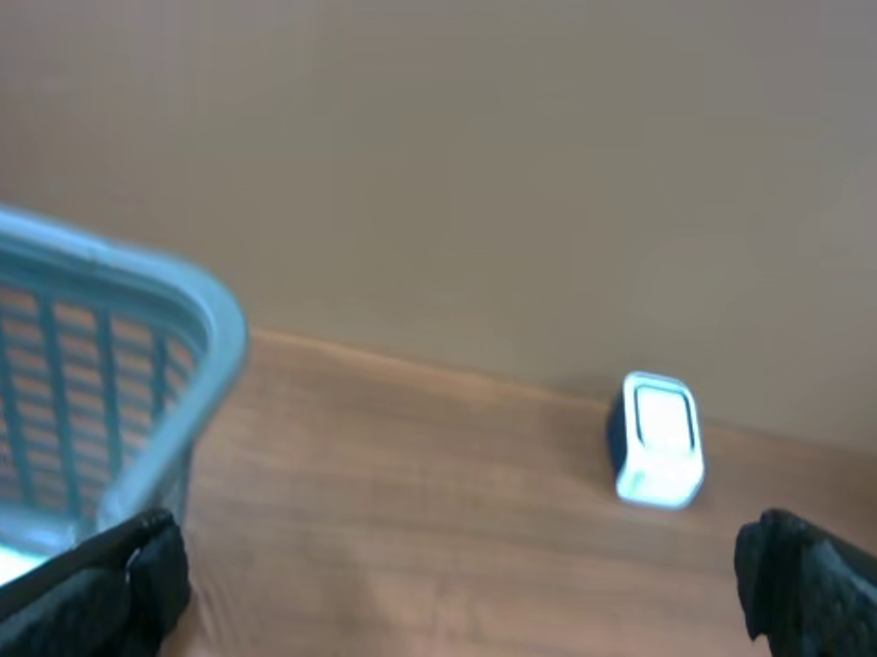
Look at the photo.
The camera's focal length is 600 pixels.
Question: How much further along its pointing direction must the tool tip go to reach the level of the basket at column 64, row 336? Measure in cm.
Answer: ~24.4 centimetres

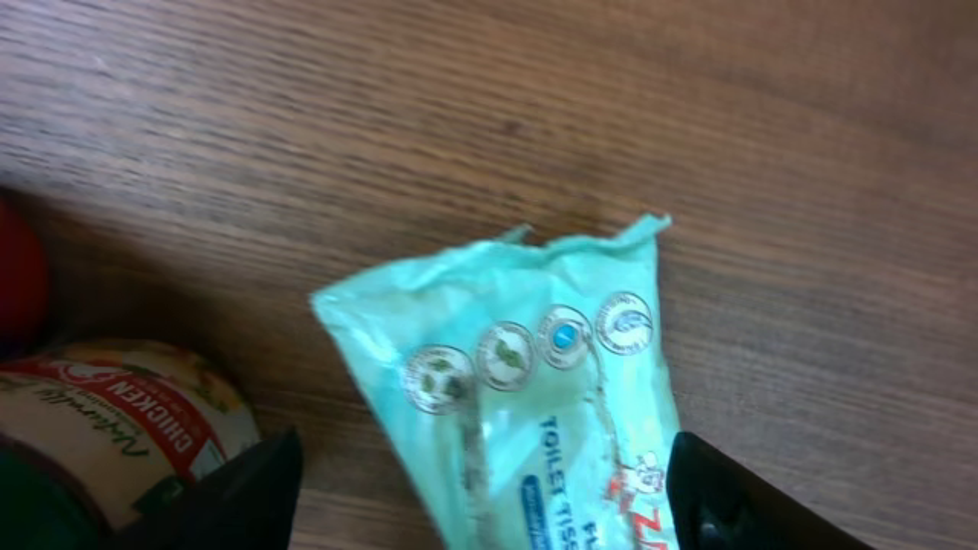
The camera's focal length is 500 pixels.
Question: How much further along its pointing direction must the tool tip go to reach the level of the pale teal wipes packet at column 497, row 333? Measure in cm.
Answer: ~1.9 centimetres

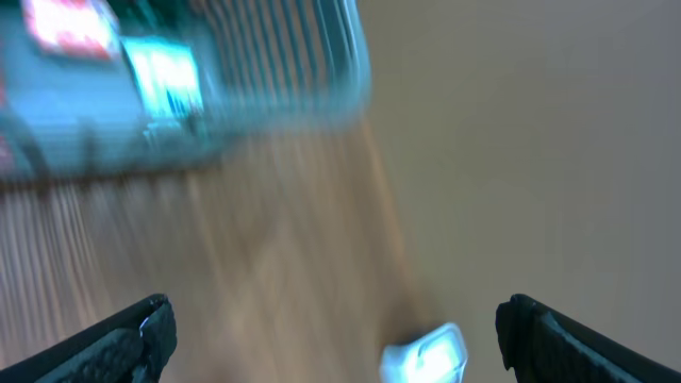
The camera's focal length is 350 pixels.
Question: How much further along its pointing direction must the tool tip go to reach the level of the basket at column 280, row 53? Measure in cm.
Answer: ~34.9 centimetres

